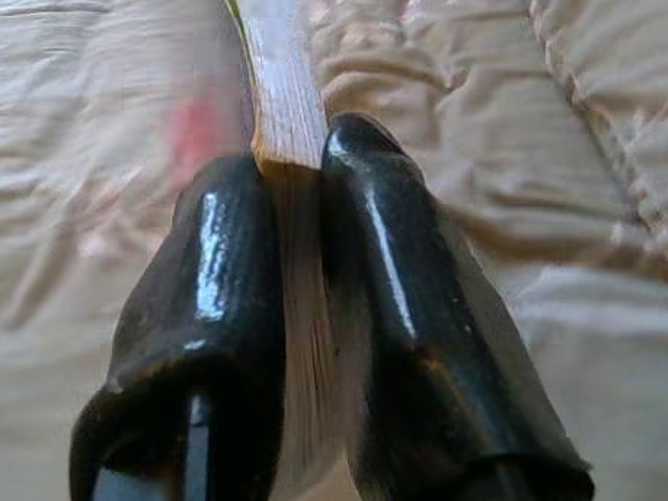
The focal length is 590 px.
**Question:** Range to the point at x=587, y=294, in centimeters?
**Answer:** I'd say 32.1 cm.

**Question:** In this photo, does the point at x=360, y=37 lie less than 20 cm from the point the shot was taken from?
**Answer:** no

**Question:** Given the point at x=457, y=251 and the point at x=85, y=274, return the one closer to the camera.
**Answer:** The nearer one is the point at x=457, y=251.

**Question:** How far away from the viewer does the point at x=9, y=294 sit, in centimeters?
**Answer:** The depth is 33.2 cm.

